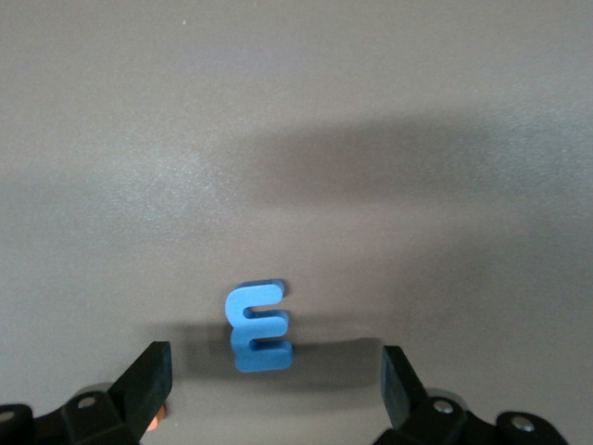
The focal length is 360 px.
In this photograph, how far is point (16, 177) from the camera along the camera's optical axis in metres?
0.15

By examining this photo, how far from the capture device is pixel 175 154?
14.7 cm

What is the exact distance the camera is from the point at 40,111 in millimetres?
147

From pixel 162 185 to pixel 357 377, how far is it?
0.383ft

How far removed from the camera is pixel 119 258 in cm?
15.4

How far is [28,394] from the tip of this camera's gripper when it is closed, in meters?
0.12

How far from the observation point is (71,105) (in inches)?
5.76

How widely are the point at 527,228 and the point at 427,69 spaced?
74 mm

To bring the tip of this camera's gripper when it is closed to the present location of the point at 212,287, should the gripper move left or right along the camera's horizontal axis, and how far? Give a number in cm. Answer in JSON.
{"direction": "left", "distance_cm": 2.7}

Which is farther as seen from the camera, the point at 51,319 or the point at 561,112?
the point at 51,319

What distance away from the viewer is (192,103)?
14.3cm

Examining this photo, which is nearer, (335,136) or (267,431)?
(335,136)

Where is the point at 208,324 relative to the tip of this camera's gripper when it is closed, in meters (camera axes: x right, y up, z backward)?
(-0.030, 0.020, 0.008)

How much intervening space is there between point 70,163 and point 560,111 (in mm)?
197

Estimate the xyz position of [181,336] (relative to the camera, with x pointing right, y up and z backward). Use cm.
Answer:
(-5.2, -4.8, -15.8)

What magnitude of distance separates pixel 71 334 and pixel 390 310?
0.14 m

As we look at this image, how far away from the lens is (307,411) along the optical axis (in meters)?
0.16

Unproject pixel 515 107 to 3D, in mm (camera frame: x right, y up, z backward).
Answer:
(83, 46, -137)

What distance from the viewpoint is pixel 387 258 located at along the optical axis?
0.15 metres

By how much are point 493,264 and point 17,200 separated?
20.3 cm

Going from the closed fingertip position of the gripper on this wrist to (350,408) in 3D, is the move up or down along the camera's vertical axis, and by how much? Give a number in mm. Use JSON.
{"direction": "down", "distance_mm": 18}

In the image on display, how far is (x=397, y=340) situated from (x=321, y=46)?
0.405 ft

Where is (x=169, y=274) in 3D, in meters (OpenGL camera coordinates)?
(-0.056, -0.021, -0.154)

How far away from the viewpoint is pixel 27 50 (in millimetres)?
144
